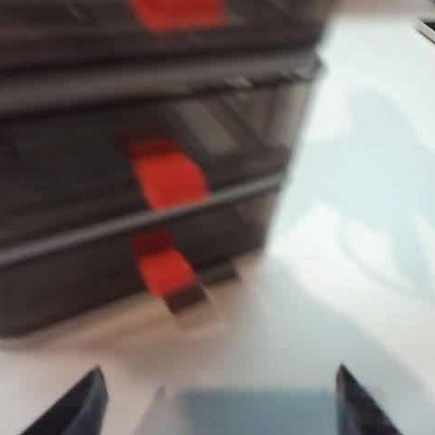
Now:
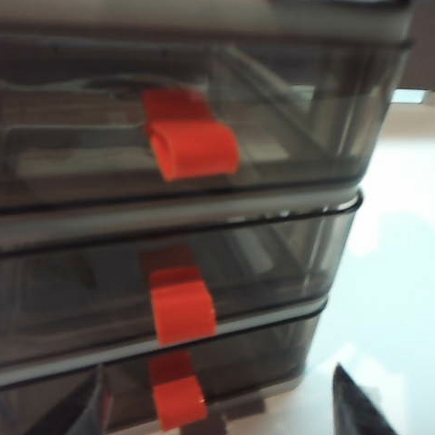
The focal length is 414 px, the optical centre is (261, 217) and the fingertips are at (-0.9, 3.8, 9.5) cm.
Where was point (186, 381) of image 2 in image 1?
[170, 253]
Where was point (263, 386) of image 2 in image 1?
[233, 257]
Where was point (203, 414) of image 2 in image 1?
[191, 280]
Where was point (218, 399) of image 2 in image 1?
[196, 270]
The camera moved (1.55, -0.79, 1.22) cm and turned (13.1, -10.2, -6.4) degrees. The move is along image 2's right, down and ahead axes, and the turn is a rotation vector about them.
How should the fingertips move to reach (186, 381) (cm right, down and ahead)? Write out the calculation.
In image 1: (170, 253)
Lens distortion: small
Without the rotation = (170, 253) rotated by (-13.1, 10.2, 6.4) degrees = (234, 343)
Disparity in x = 234 - 186 = 48 px
Pixels from centre = 234 - 261 = -27 px
Depth = (focal length * move right - pixels from centre * move ahead) / disparity = (414 * 1.55 - (-27) * 1.22) / 48 = (641.7 - (-32.94)) / 48 = 674.64 / 48 = 14.1 cm
Right of the camera = (x - centre x) * depth / focal length = (186 - 261) * 14.1 / 414 = -2.6 cm
Down from the camera = (y - centre y) * depth / focal length = (381 - 217) * 14.1 / 414 = 5.6 cm
From the fingertips = (right, down, depth) - fingertips = (-2.6, 5.6, 14.1) - (-0.9, 3.8, 9.5) = (-1.7, 1.8, 4.6) cm
Would the fingertips close on that exact spot? no
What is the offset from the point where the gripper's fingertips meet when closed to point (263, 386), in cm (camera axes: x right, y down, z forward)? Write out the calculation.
In image 1: (233, 257)
Lens distortion: small
Without the rotation = (233, 257) rotated by (-13.1, 10.2, 6.4) degrees = (298, 357)
Disparity in x = 298 - 263 = 35 px
Pixels from centre = 298 - 261 = 37 px
Depth = (focal length * move right - pixels from centre * move ahead) / disparity = (414 * 1.55 - 37 * 1.22) / 35 = (641.7 - 45.14) / 35 = 596.56 / 35 = 17.0 cm
Right of the camera = (x - centre x) * depth / focal length = (263 - 261) * 17.0 / 414 = 0.1 cm
Down from the camera = (y - centre y) * depth / focal length = (386 - 217) * 17.0 / 414 = 6.9 cm
From the fingertips = (right, down, depth) - fingertips = (0.1, 6.9, 17.0) - (-0.9, 3.8, 9.5) = (1.0, 3.1, 7.5) cm
Would the fingertips close on that exact spot? no
